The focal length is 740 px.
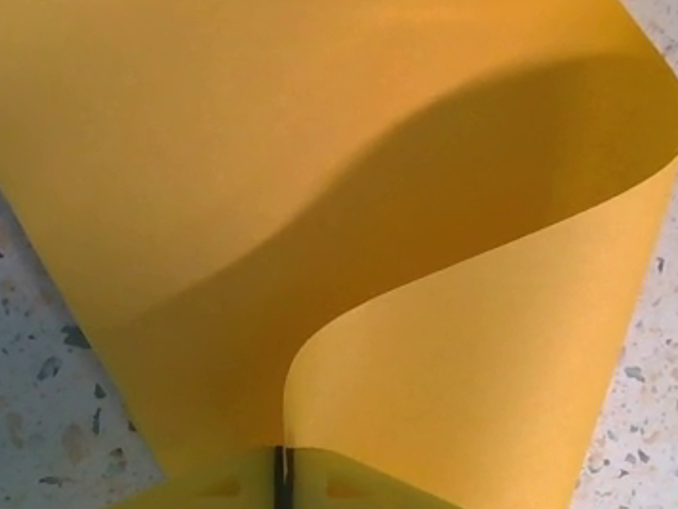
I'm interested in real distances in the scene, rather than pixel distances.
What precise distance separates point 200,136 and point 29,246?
0.092 ft

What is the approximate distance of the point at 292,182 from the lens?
0.11 meters

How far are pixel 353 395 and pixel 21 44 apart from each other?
6.6 cm

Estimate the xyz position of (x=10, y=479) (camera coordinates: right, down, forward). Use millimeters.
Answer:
(-45, 31, 99)

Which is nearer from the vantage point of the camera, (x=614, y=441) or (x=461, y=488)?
(x=461, y=488)

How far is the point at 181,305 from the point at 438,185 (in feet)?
0.14

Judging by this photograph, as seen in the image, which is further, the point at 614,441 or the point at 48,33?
the point at 614,441

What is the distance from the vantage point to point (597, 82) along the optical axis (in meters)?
0.12

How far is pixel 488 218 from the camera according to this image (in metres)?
0.12

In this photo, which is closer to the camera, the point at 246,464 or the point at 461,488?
the point at 246,464

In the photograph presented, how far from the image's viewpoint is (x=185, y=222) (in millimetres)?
103

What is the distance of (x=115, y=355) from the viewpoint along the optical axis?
0.333 feet

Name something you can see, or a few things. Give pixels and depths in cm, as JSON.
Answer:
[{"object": "sheet", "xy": [202, 84], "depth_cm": 10.2}]

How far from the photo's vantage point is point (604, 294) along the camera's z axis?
0.11m

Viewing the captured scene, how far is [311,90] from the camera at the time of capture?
0.11 meters

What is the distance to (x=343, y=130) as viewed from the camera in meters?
0.11

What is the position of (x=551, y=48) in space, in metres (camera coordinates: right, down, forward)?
(0.034, -0.033, 0.120)
